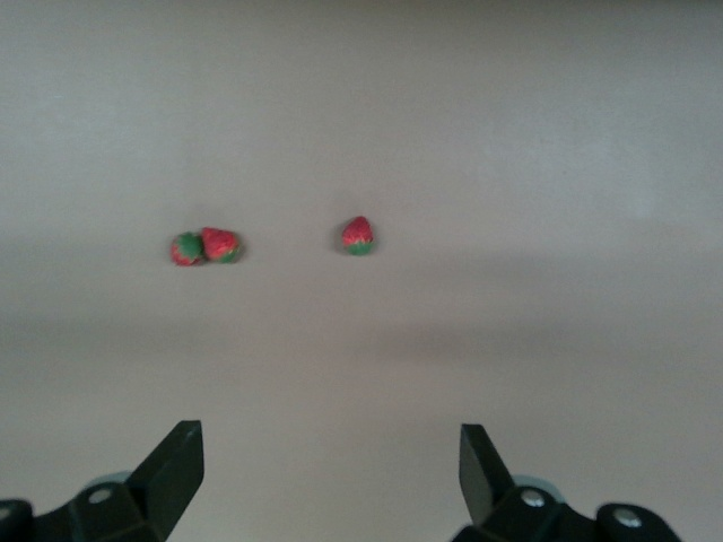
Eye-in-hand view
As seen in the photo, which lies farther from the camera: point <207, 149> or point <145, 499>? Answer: Point <207, 149> is more distant.
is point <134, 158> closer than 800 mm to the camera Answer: yes
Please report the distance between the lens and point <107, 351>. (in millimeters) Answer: 451 mm from the camera.
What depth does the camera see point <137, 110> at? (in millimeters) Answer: Roughly 404 mm from the viewpoint.
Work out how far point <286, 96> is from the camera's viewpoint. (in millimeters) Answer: Its depth is about 414 mm.
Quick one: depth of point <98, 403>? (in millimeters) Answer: 462 mm, roughly.
